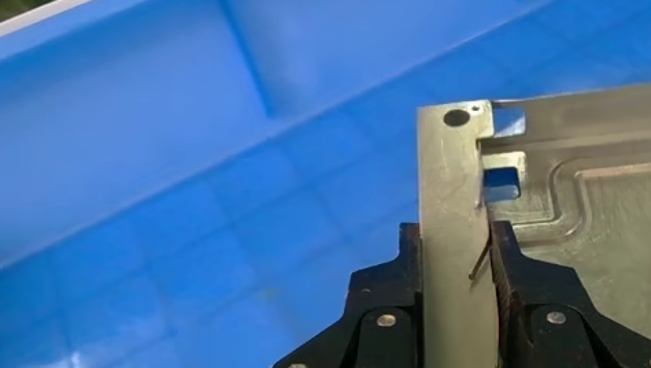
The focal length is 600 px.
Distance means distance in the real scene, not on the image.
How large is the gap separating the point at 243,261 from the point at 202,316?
3.3 cm

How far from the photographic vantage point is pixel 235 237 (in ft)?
1.03

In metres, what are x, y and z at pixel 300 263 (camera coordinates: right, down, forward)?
(-0.011, 0.039, 0.291)

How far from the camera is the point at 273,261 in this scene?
295 mm

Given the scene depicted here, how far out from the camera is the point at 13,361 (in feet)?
0.98

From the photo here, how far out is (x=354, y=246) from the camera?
28.9 cm

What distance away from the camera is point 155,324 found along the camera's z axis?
0.29 m

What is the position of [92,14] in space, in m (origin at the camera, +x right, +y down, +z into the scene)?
(-0.100, -0.073, 0.284)

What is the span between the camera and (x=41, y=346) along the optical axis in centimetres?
29.9

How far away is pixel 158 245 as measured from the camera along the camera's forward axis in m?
0.32

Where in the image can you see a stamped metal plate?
[616, 238]

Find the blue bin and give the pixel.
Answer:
(81,168)

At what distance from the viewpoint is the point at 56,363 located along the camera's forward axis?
29.0cm
